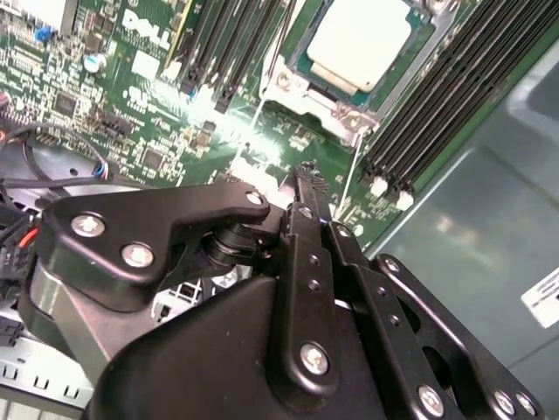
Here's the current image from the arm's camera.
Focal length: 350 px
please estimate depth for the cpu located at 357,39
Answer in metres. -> 0.175 m.
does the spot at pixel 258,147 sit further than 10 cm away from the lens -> Yes.
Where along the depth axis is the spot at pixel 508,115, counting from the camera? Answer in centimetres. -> 19.0 cm.
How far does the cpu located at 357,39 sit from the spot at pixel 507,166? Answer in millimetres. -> 100 mm.
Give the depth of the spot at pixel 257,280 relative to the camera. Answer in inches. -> 3.5 in.
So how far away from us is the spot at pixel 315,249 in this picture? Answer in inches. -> 4.0 in.
